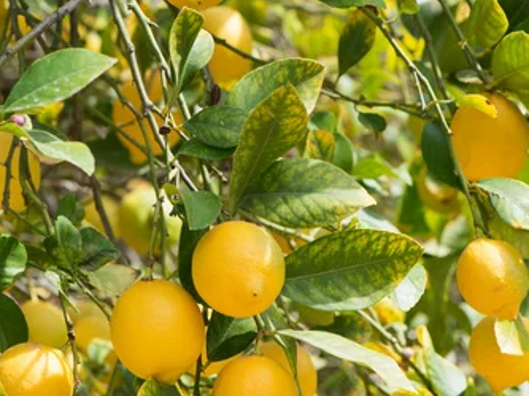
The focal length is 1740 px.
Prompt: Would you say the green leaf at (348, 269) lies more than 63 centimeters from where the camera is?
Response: Yes

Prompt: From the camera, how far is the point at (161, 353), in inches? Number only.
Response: 48.5

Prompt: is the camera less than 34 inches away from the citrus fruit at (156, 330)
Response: No

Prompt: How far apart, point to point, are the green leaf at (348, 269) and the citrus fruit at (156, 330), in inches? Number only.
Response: 6.0

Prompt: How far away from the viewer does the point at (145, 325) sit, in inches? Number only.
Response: 48.1

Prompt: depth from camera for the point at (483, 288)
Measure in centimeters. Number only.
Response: 137.9

